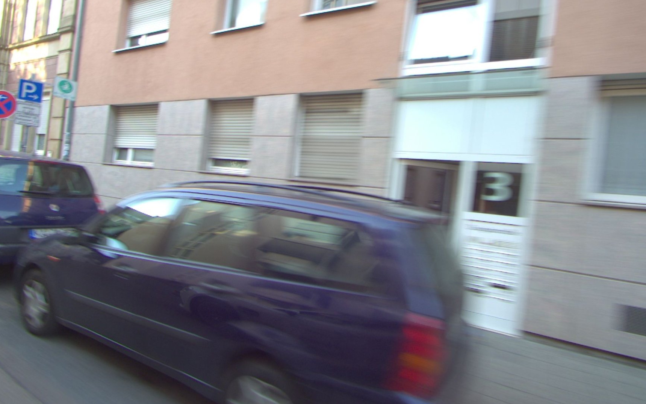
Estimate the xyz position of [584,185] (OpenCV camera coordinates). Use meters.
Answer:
(3.00, -0.18, 4.31)

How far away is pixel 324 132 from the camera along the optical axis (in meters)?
6.30

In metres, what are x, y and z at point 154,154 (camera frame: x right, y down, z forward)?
(-4.02, -1.08, 8.77)

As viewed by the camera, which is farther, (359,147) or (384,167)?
(359,147)

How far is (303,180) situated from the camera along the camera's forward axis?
6.47 m

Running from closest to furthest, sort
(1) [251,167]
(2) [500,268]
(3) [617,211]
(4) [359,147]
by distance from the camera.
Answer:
(3) [617,211], (2) [500,268], (4) [359,147], (1) [251,167]

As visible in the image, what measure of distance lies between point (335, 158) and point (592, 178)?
350 cm

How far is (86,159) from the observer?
31.5 feet

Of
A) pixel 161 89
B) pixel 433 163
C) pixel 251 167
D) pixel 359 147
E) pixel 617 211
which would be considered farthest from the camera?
pixel 161 89

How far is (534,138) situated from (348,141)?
2.62 meters

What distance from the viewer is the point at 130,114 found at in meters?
9.12

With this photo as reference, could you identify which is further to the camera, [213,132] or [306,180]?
[213,132]

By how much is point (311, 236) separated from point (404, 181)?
3573 millimetres

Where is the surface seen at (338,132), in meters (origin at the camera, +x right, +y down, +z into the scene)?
(0.25, -1.11, 6.16)

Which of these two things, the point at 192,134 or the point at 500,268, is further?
the point at 192,134

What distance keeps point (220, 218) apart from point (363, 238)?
1.27 meters

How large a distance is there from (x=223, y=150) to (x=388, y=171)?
364cm

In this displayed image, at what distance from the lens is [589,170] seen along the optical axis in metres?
4.49

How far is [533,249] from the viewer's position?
4.54 metres

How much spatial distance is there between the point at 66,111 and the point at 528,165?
1150cm

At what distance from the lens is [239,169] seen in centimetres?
733

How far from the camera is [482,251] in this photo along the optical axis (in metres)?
4.87

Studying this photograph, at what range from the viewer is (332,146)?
20.8 feet
